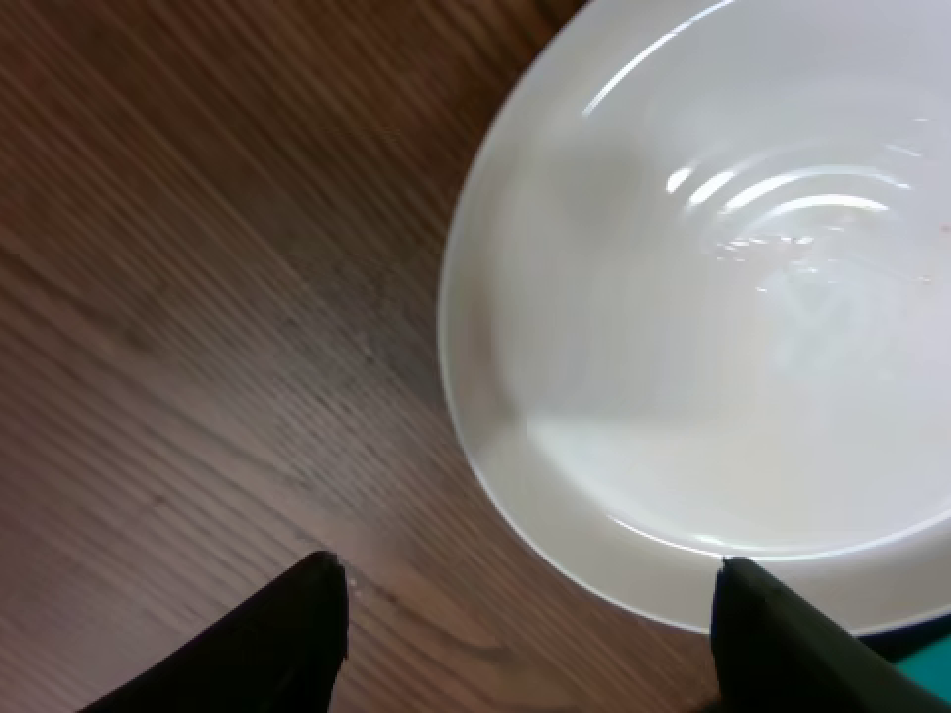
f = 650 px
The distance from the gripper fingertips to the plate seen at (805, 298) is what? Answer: 11.6 centimetres
